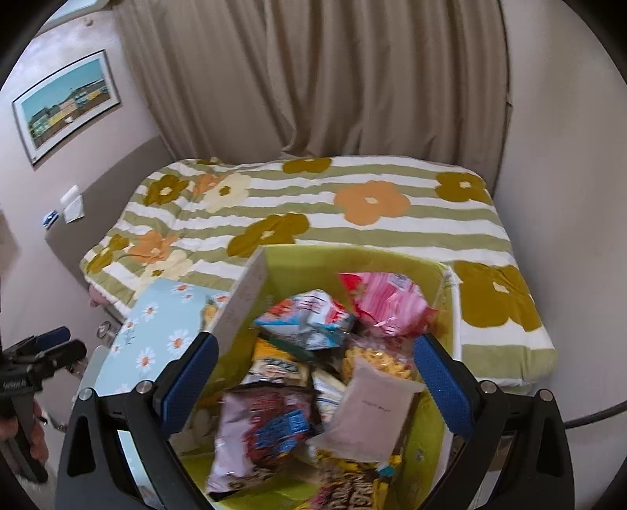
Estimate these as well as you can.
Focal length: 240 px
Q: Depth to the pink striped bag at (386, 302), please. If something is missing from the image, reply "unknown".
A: ~0.235 meters
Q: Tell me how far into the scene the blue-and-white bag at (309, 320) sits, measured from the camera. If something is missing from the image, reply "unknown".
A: ~0.275 meters
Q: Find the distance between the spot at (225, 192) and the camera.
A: ~1.094 meters
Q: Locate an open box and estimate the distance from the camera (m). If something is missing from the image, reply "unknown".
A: (443, 290), 0.253 meters
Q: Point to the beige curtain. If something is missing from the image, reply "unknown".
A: (313, 79)
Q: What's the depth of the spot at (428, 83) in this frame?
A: ~0.803 meters
